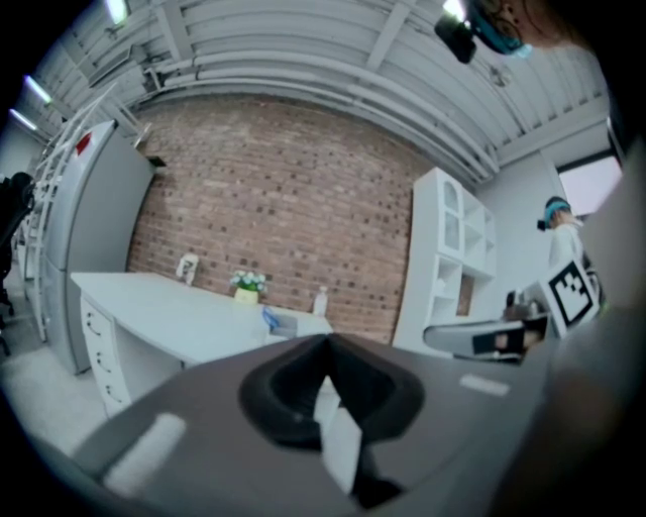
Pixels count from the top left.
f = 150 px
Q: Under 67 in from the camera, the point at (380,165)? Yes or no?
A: yes
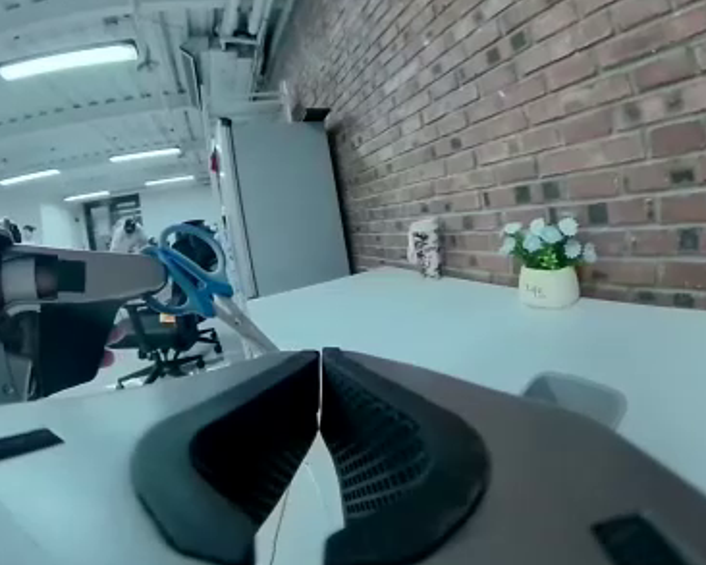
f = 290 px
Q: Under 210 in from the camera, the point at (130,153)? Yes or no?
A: yes
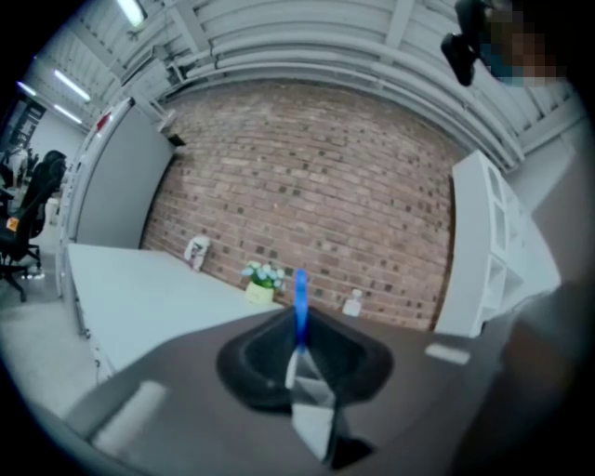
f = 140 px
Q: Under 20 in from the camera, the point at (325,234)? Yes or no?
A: no
